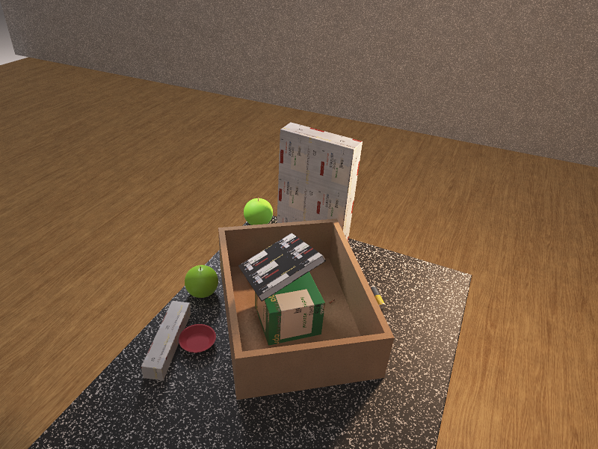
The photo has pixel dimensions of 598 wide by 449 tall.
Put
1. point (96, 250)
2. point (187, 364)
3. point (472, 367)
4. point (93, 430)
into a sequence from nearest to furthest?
1. point (93, 430)
2. point (187, 364)
3. point (472, 367)
4. point (96, 250)

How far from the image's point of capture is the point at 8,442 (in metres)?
1.726

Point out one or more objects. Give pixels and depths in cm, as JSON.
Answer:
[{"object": "bowl", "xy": [196, 338], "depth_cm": 101.8}, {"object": "box", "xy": [291, 311], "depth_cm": 97.6}, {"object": "book", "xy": [279, 265], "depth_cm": 99.3}]

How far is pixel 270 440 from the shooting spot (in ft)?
2.769

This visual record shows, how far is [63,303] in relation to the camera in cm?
230.1

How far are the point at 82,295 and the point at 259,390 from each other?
1755 millimetres

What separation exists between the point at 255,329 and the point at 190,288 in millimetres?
177

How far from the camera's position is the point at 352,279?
3.544 feet

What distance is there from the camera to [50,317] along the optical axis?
87.52 inches

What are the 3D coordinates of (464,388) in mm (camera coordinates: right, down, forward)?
(707, 701, 2029)

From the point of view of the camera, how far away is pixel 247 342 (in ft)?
3.343

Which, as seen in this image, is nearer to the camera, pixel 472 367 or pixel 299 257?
pixel 299 257

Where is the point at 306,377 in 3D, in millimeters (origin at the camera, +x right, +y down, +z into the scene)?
(14, 293, 912)

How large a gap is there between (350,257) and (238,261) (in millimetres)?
297

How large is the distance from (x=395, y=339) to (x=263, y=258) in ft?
1.126

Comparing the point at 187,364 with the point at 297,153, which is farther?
the point at 297,153

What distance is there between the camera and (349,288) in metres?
1.108

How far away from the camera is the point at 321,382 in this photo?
0.931m
